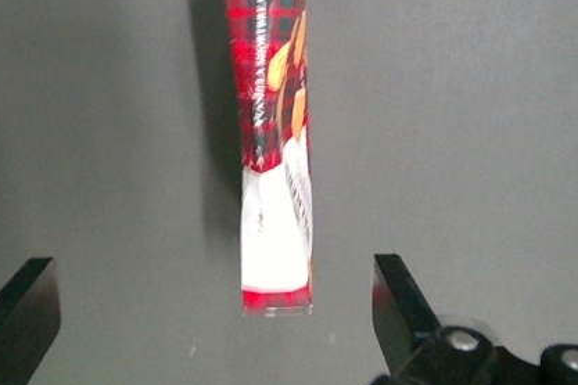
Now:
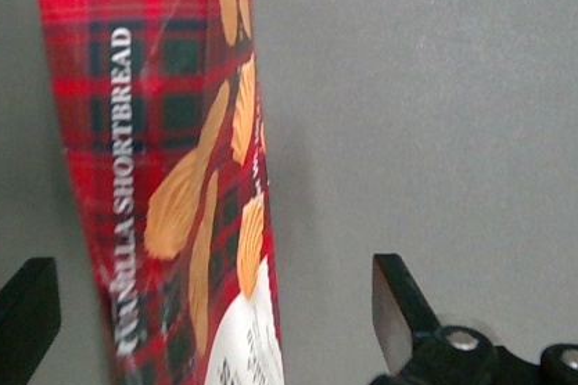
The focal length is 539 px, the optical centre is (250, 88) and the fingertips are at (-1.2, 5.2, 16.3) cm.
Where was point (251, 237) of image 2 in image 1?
[298, 110]
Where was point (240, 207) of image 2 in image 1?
[294, 91]
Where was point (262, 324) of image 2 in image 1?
[303, 162]
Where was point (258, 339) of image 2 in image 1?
[301, 169]
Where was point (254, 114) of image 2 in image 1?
[303, 41]
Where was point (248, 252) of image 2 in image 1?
[297, 118]
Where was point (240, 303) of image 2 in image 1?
[294, 142]
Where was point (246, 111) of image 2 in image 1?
[300, 39]
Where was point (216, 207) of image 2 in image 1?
[286, 84]
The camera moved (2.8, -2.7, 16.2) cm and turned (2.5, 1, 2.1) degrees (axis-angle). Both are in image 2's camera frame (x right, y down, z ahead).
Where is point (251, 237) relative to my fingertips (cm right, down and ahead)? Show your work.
Match in image 1: (298, 110)
Lens distortion: small
Corrected for the turn = (298, 110) rotated by (-2.5, -1, -2.1) degrees = (290, 132)
Parallax in y = 132 - 237 = -105 px
Pixels from centre = 132 - 88 = 44 px
Depth = (focal length · move down - pixels from centre · move ahead) / parallax = (539 · (-2.7) - 44 · 16.2) / (-105) = (-1455.3 - 712.8) / (-105) = -2168.1 / (-105) = 20.6 cm
Right of the camera = (x - centre x) · depth / focal length = (251 - 250) · 20.6 / 539 = 0.0 cm
Down from the camera = (y - centre y) · depth / focal length = (237 - 88) · 20.6 / 539 = 5.7 cm
From the fingertips = (right, down, depth) - fingertips = (0.0, 5.7, 20.6) - (-1.2, 5.2, 16.3) = (1.2, 0.5, 4.3) cm
Between the fingers? no
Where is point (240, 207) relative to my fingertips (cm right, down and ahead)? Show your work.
Match in image 1: (294, 91)
Lens distortion: small
Corrected for the turn = (294, 91) rotated by (-2.5, -1, -2.1) degrees = (285, 113)
Parallax in y = 113 - 207 = -94 px
Pixels from centre = 113 - 88 = 25 px
Depth = (focal length · move down - pixels from centre · move ahead) / parallax = (539 · (-2.7) - 25 · 16.2) / (-94) = (-1455.3 - 405) / (-94) = -1860.3 / (-94) = 19.8 cm
Right of the camera = (x - centre x) · depth / focal length = (240 - 250) · 19.8 / 539 = -0.4 cm
Down from the camera = (y - centre y) · depth / focal length = (207 - 88) · 19.8 / 539 = 4.4 cm
From the fingertips = (right, down, depth) - fingertips = (-0.4, 4.4, 19.8) - (-1.2, 5.2, 16.3) = (0.8, -0.8, 3.5) cm
Between the fingers? no
